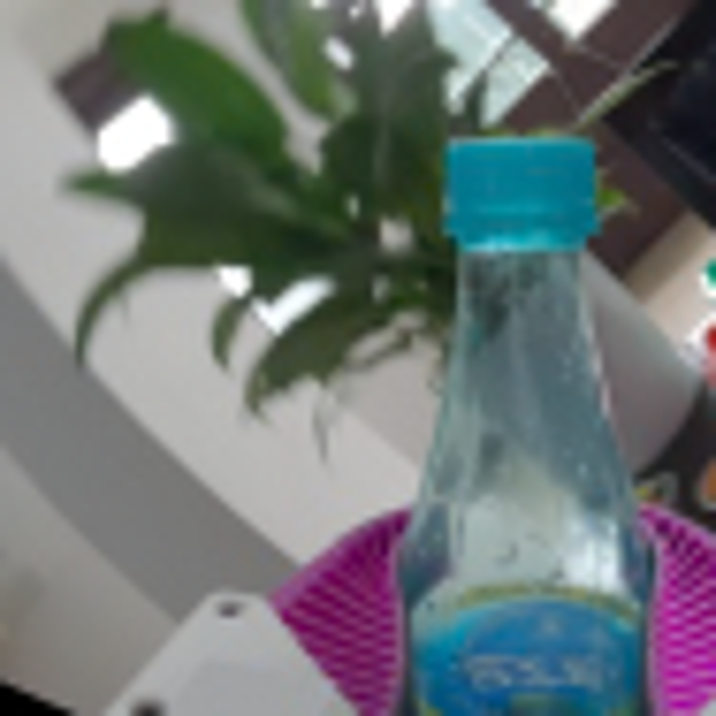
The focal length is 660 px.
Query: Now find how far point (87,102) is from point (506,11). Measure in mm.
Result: 2311
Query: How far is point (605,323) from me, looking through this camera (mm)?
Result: 473
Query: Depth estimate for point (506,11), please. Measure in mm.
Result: 2910
